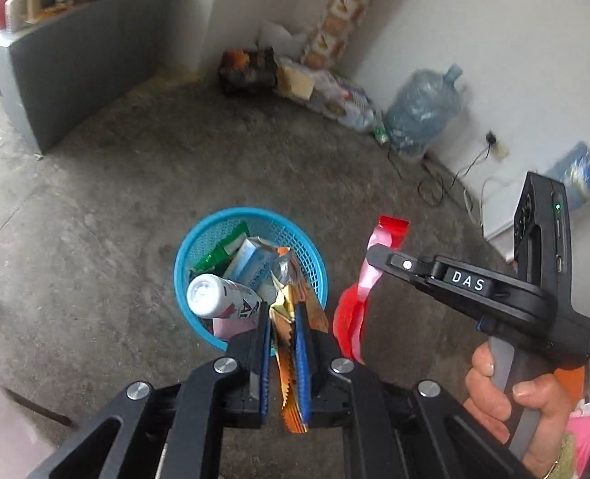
[request] Checking: how far is the floor at (104, 194) from my camera right now?
[reply] Somewhere near 58.5 centimetres.
[request] What distance separates the bottle at (213, 298) from the camera?
[reply] Depth: 36.1 centimetres.
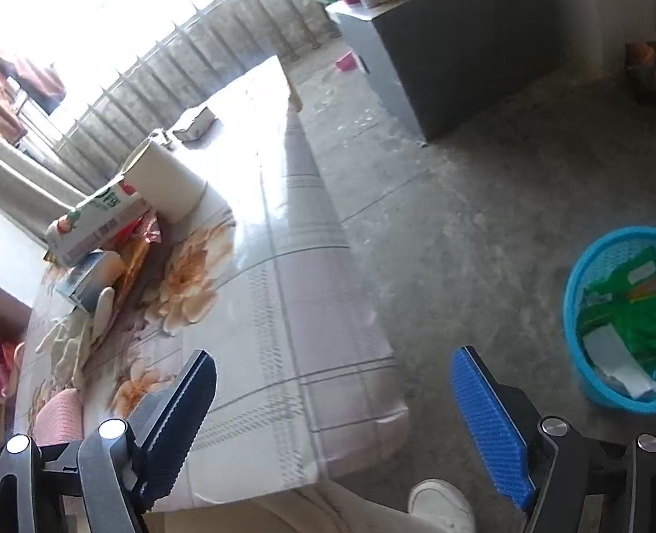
[request] Checking: how far is the flowered table at (291, 300) from my camera right now?
[reply] Somewhere near 22.6 centimetres.
[request] What distance separates the spot at pixel (576, 145) from the camera?
[reply] Depth: 67.7 centimetres.
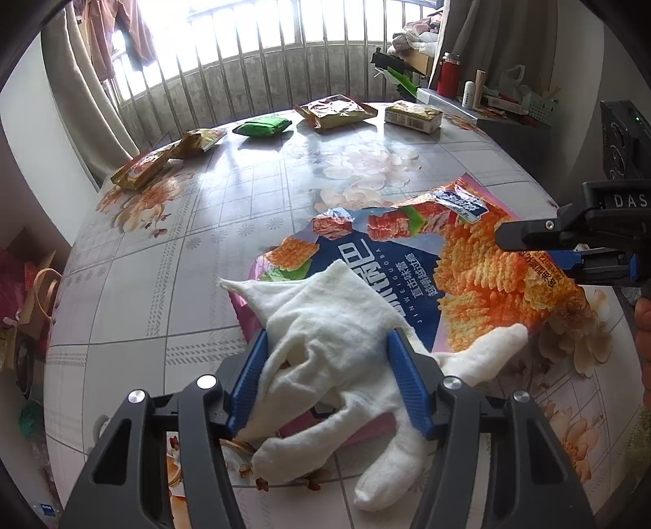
[request] Checking: how far is the white glove at (326, 326) from my camera right now?
[reply] Somewhere near 10.4 centimetres.
[request] What distance separates the side shelf at (501, 110) from the camera?
[reply] Depth: 59.7 centimetres.
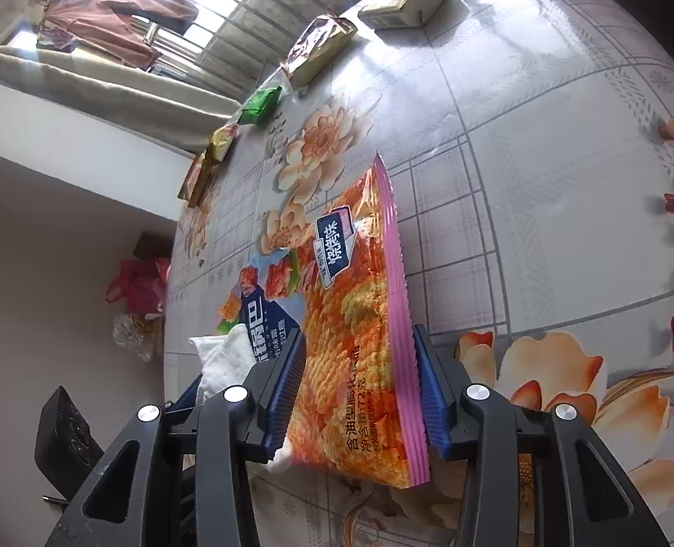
[request] Checking: how far is the red bag at (139, 284) from my camera right now?
[reply] Somewhere near 97.8 centimetres.
[request] What distance separates the orange snack bag at (350, 333) from the camera?
[reply] Depth: 11.7 centimetres.
